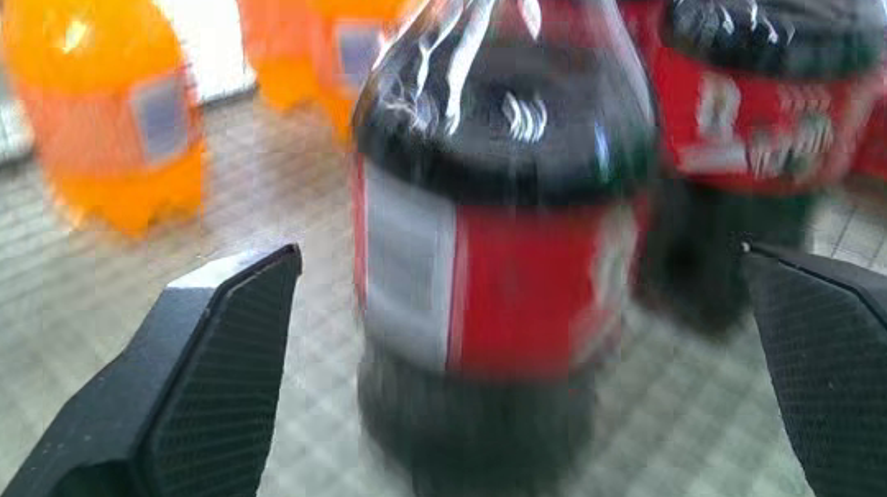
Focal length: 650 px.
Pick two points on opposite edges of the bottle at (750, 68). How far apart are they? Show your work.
Real size ≈ 6.4 cm
Edge pixels: (663, 38), (870, 110)
Apparent size = √((870 - 663)² + (110 - 38)²) = 219 px
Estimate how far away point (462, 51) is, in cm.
12.0
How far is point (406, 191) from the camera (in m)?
0.123
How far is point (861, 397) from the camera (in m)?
0.074
